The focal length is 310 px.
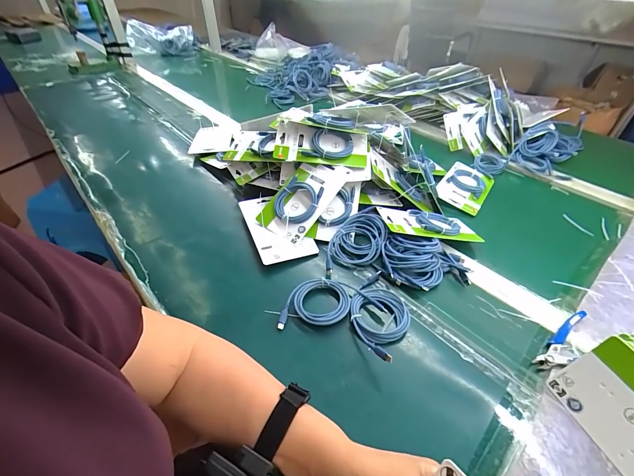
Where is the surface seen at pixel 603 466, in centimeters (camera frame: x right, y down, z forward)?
(29.5, 23.6, 32.2)

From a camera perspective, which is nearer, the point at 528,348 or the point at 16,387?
the point at 16,387

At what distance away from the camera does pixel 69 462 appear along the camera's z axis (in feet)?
0.537

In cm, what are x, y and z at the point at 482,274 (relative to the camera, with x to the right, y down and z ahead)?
(27.0, 5.9, 50.8)

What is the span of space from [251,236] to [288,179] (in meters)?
0.136

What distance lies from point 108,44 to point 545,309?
1.798 m

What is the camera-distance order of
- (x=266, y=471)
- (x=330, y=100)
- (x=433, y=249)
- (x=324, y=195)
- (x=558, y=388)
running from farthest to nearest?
(x=330, y=100) → (x=324, y=195) → (x=433, y=249) → (x=558, y=388) → (x=266, y=471)

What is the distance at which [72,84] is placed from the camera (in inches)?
52.56

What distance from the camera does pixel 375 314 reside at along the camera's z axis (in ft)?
1.514

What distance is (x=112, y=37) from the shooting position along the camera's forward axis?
1.322 meters

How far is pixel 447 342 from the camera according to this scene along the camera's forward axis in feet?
1.403

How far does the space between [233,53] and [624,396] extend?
1879 mm

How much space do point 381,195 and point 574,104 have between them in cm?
243.0

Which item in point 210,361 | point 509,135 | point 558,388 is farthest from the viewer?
point 509,135

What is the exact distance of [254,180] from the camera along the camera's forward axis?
653mm

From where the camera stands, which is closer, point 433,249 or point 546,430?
point 546,430

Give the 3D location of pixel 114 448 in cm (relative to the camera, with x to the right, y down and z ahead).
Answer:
(-11.7, 12.2, 18.3)

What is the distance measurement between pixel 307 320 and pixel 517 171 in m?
0.692

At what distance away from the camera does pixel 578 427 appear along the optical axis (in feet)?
1.149

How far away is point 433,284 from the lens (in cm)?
48.9

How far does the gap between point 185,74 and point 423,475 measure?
1.964 meters

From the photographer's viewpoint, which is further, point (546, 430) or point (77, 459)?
point (546, 430)

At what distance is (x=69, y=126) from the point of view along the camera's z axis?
39.53 inches
